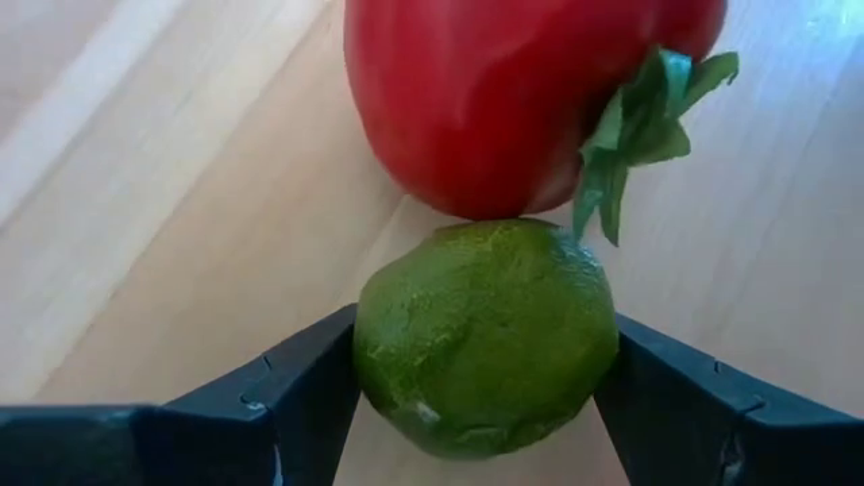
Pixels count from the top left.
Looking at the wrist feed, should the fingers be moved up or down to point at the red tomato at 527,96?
Camera frame says up.

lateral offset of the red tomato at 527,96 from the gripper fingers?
Estimate: 0.4 centimetres to the right.

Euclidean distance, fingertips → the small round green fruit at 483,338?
About 3.6 centimetres straight-line.

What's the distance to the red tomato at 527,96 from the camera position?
Looks like 6.7 centimetres.

